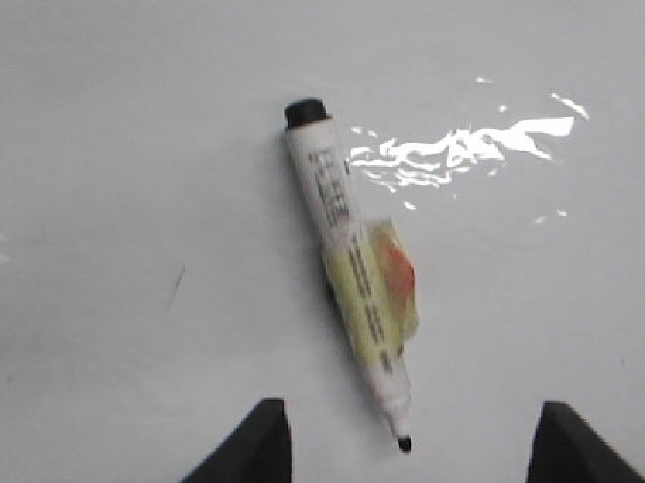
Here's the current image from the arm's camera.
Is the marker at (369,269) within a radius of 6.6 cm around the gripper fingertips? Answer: No.
